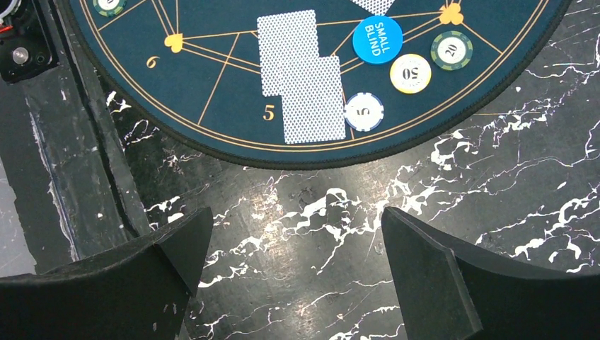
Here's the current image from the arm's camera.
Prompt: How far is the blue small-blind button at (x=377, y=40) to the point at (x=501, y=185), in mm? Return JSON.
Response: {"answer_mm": 190}

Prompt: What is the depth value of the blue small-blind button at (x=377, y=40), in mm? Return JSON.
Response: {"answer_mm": 309}

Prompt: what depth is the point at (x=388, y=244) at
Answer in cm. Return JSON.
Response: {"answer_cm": 13.9}

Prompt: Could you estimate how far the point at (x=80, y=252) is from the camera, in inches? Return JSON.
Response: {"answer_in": 13.8}

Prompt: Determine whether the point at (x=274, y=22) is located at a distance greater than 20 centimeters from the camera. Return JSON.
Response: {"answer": true}

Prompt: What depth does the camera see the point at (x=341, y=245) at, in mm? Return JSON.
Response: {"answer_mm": 316}

